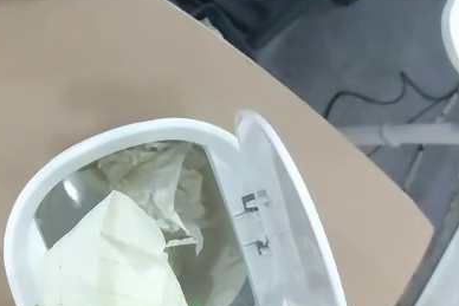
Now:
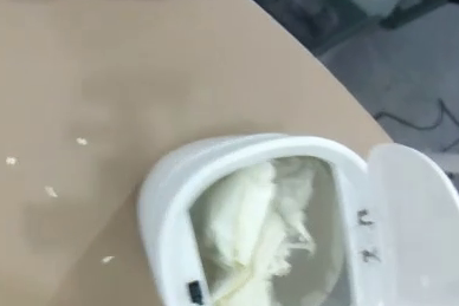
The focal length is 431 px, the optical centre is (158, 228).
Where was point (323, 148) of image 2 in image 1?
[188, 129]
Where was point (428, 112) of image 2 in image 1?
[390, 86]
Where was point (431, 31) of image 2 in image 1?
[385, 3]
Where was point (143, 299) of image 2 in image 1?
out of view
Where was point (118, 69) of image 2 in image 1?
[3, 76]
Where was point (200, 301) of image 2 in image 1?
out of view
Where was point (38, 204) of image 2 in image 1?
out of view
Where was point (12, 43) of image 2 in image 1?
out of view
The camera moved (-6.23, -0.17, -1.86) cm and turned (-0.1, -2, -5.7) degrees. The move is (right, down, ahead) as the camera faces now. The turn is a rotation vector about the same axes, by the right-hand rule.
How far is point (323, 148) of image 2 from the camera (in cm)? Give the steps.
Match in image 1: (188, 129)
Lens distortion: too large to triangulate
Estimated depth ≈ 20.9 cm
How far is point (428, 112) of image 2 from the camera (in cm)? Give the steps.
Match in image 1: (390, 86)
Lens distortion: too large to triangulate
Estimated depth ≈ 127.5 cm
